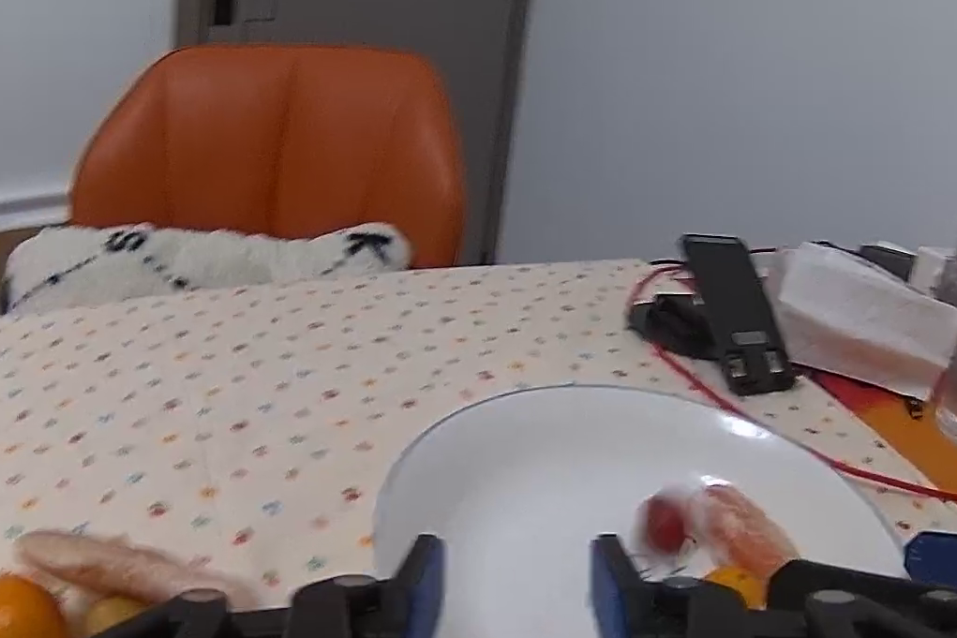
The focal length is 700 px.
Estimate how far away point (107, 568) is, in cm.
19.4
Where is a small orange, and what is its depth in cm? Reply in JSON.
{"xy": [14, 625], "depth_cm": 16.9}
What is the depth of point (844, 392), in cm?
46.0
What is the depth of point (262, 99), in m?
0.742
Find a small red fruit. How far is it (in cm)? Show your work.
Pixel: (665, 531)
Endpoints: (657, 493), (671, 555)
Span in pixels = √((671 - 657)² + (555 - 493)²) = 64 px
Physical span ≈ 2.5 cm
Distance = focal length · physical span / span in pixels = 700 · 2.5 / 64 = 27.3 cm
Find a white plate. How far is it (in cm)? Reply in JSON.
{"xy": [519, 477], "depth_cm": 30.2}
